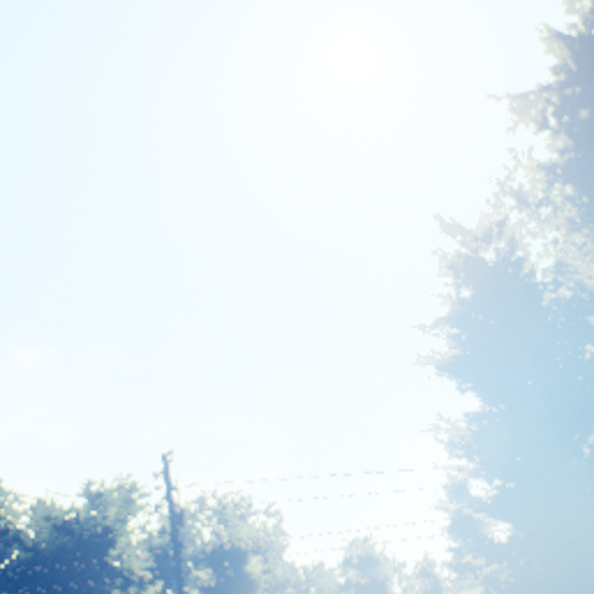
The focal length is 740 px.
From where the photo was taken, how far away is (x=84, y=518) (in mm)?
73905

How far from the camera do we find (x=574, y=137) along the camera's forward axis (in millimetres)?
11042

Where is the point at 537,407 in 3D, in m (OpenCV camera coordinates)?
(4.30, 1.98, 12.49)

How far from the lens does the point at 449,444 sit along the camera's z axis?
13.3 m

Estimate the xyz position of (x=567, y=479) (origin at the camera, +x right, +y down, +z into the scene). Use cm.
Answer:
(470, 317, 1198)

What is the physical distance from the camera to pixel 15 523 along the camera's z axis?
7026 centimetres

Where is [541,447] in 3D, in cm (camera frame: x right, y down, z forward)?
(429, 262, 1218)

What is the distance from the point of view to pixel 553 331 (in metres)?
13.4

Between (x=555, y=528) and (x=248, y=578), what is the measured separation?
129ft

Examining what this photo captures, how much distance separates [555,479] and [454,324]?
351 cm

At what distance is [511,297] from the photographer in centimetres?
1342

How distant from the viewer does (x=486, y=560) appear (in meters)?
12.3

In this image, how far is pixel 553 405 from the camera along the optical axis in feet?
39.9

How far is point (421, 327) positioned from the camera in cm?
1473
